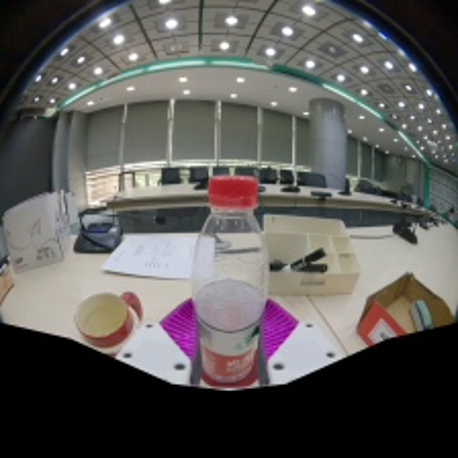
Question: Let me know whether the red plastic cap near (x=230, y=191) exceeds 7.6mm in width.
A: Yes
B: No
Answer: A

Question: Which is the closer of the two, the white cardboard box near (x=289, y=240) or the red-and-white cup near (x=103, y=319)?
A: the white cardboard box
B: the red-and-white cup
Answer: B

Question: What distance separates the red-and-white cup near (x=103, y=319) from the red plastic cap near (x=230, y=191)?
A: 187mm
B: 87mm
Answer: A

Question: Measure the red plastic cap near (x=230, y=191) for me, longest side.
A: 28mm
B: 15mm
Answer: A

